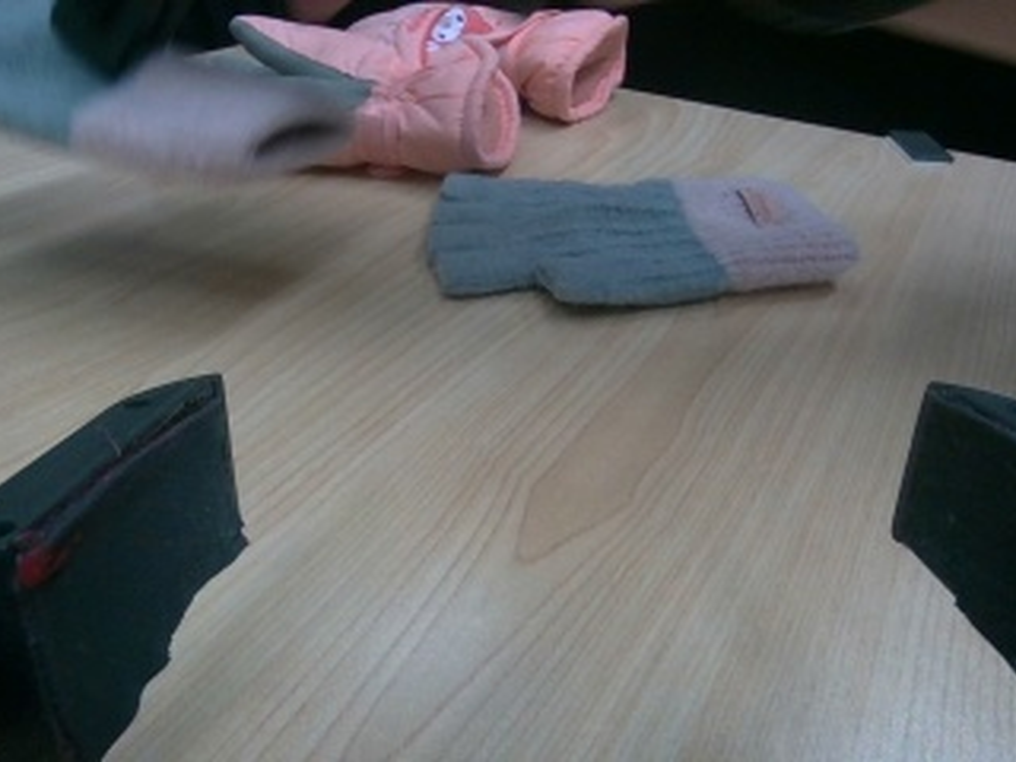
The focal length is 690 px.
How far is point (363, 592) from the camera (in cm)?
15.1
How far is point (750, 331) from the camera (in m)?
0.24
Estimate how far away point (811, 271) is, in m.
0.26
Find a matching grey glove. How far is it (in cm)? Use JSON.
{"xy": [623, 239], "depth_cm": 26.4}
